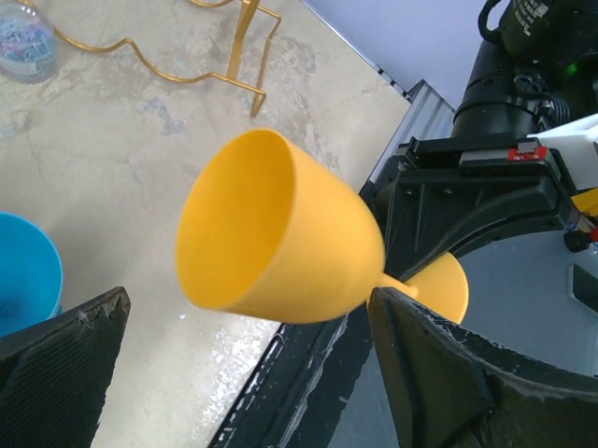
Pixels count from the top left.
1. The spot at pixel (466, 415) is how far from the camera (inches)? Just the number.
3.3
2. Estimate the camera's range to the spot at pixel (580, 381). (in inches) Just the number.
2.7
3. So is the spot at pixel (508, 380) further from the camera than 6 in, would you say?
no
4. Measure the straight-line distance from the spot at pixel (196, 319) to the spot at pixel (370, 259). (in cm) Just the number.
28.6
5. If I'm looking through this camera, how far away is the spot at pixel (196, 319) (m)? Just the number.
0.422
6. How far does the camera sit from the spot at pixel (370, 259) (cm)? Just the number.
18.9
